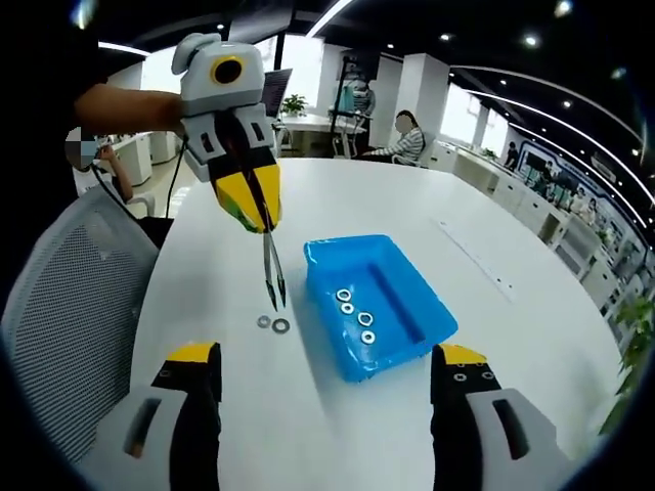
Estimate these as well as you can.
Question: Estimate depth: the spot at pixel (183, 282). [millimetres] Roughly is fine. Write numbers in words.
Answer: two hundred forty-three millimetres

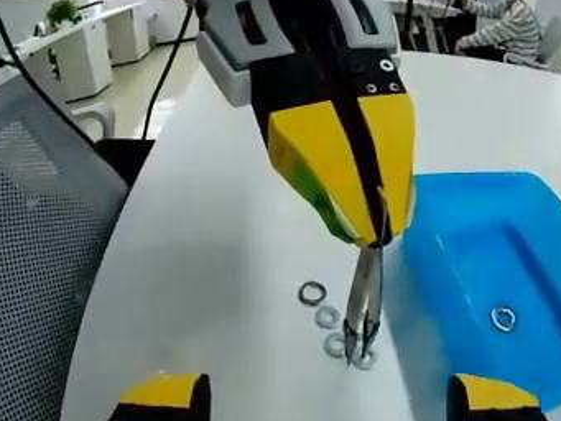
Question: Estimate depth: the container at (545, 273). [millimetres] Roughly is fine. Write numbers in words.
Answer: two hundred one millimetres

